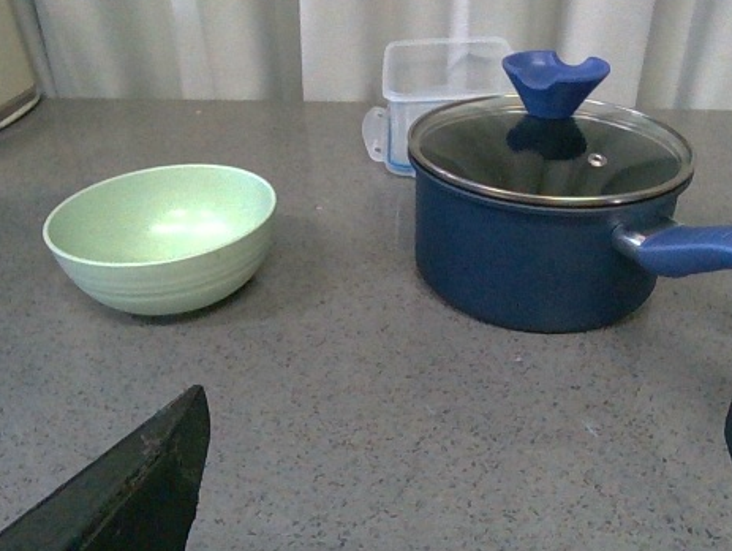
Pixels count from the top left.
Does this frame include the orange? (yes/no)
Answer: No
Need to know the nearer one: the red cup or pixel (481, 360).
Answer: Not visible
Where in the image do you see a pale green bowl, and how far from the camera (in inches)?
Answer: (162, 236), 17.3 inches
